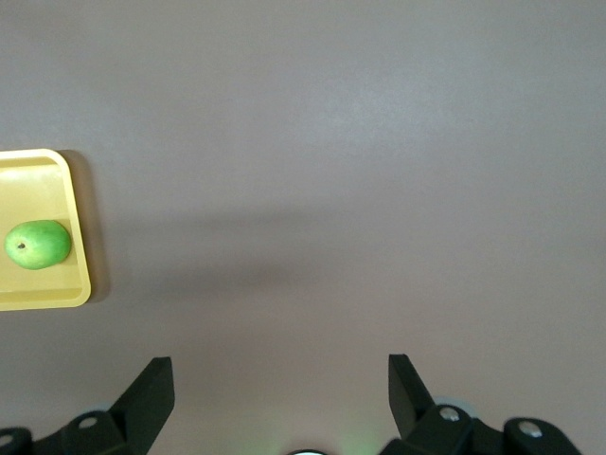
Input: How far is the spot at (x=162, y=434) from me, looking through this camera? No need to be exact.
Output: 70 cm
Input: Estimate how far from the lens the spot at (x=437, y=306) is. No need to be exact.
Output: 62 cm
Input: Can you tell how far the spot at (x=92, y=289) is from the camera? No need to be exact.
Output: 64 cm
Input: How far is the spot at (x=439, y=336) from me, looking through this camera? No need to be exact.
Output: 63 cm
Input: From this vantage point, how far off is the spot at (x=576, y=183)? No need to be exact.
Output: 57 cm
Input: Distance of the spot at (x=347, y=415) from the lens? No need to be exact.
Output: 67 cm
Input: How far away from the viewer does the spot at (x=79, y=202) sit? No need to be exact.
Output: 61 cm
